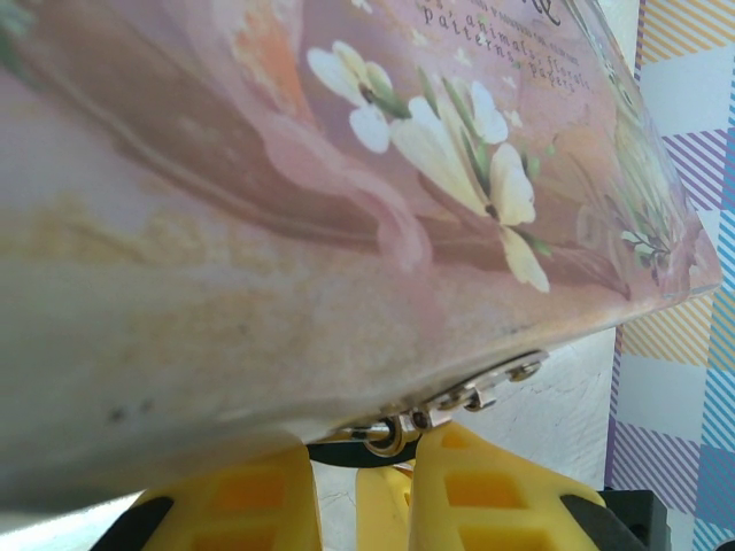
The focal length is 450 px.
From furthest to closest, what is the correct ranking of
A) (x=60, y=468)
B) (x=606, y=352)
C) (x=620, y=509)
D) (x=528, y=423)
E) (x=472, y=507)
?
(x=606, y=352) → (x=528, y=423) → (x=620, y=509) → (x=472, y=507) → (x=60, y=468)

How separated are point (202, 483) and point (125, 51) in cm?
5.7

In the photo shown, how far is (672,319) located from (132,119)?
620 mm

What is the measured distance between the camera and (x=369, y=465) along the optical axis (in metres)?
0.07

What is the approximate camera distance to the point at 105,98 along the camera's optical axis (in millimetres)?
44

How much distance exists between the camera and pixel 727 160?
0.48 m

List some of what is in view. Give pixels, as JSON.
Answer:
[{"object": "metal hasp", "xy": [471, 398]}]

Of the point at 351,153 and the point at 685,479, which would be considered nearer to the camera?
the point at 351,153

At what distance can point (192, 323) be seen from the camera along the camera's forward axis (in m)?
0.04

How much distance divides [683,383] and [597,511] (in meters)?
0.58

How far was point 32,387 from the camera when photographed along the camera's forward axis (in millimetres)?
36

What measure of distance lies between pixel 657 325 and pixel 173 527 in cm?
61.2

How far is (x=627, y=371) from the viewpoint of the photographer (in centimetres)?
56.0

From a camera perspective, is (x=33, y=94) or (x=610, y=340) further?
(x=610, y=340)

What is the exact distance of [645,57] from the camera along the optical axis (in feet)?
1.76

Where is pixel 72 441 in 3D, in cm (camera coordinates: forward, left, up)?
(3.7, 2.4, -1.4)

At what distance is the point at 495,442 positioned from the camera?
34.1 cm

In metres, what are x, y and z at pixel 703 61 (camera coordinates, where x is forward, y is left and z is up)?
(0.498, -0.382, 0.240)
